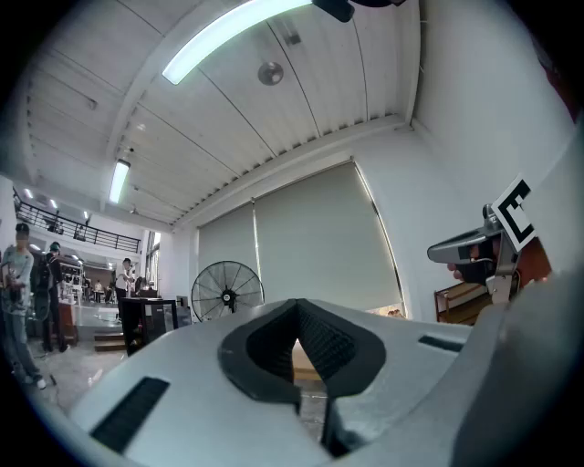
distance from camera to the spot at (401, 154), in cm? 131.8 centimeters.
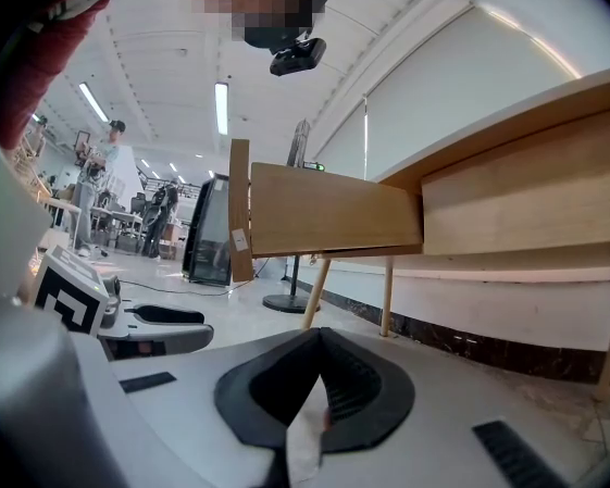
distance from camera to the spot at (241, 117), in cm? 266.7 centimeters.
